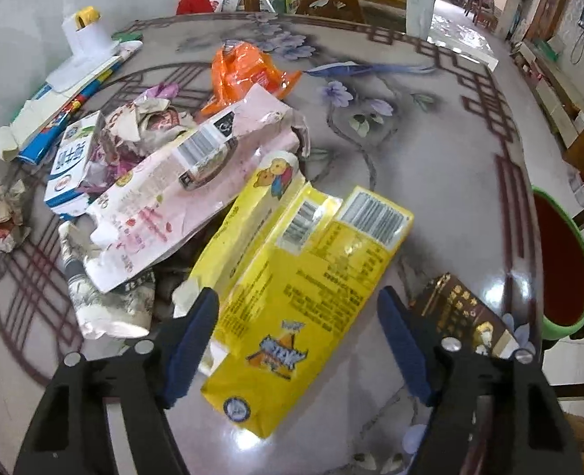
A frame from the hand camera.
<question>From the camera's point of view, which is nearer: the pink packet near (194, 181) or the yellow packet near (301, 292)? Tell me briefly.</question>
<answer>the yellow packet</answer>
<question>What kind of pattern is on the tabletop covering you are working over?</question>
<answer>A floral pattern</answer>
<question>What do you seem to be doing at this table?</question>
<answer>I seem to be picking up or sorting packets and wrappers on the table.</answer>
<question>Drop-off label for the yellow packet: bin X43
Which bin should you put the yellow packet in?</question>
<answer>Bin X43</answer>
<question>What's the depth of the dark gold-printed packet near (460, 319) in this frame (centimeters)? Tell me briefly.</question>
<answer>It's 14.0 centimeters away.</answer>
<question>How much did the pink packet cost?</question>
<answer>I can't tell the pink packet's price from this photo.</answer>
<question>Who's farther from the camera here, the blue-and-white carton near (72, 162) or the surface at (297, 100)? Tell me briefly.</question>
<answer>The surface at (297, 100) is further away.</answer>
